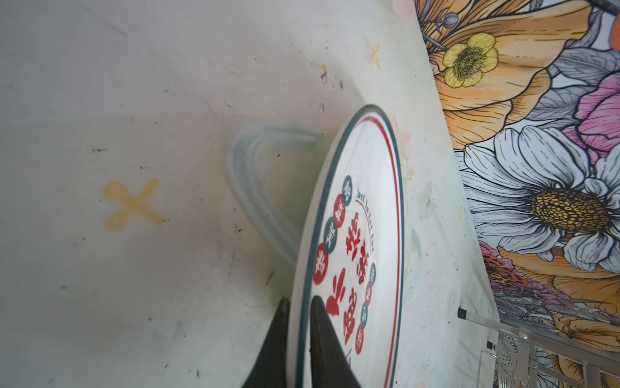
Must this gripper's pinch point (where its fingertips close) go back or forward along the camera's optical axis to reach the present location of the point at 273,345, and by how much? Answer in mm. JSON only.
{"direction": "back", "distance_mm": 27}

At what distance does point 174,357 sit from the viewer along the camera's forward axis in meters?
0.099

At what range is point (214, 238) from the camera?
111 mm

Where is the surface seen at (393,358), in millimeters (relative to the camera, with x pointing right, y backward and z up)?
(91, -217, -160)

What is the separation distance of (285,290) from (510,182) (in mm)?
429

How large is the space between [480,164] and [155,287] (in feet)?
1.513

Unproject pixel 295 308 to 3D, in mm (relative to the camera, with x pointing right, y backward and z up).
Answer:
(-2, -75, -39)

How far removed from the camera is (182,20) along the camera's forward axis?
101 mm

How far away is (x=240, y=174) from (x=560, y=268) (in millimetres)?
664

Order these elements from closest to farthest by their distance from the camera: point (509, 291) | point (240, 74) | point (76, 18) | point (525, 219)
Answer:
point (76, 18), point (240, 74), point (525, 219), point (509, 291)

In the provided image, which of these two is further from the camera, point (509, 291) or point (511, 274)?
point (509, 291)

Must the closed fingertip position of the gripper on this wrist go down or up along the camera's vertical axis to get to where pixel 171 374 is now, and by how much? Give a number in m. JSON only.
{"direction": "down", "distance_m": 0.029}

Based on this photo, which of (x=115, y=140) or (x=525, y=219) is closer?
(x=115, y=140)

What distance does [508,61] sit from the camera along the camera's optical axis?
257 mm

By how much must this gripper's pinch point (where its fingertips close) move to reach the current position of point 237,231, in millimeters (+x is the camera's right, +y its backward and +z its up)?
(-35, -24, 28)

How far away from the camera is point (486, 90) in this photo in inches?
11.32

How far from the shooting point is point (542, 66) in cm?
24.5

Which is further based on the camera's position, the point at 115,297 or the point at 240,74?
the point at 240,74

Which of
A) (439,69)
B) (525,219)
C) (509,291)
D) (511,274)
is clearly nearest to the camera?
(439,69)

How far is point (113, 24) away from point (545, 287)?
2.677 feet

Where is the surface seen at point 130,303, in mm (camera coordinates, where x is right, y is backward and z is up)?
(-70, -89, -45)

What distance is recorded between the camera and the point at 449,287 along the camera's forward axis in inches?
13.96

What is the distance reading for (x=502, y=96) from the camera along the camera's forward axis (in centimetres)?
28.4

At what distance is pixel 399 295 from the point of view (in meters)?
0.235

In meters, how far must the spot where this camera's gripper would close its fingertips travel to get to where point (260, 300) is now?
0.043

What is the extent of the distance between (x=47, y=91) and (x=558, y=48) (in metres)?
0.403

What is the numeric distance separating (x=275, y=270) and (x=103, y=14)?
0.442 feet
